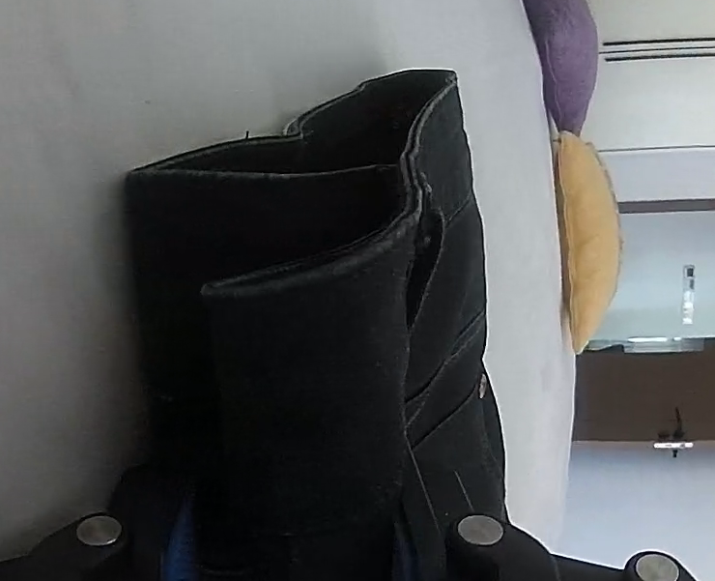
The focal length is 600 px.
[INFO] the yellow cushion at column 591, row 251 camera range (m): 1.3
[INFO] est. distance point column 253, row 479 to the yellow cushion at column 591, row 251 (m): 1.4
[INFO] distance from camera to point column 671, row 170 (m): 3.0
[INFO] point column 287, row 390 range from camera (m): 0.1
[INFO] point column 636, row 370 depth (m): 3.4
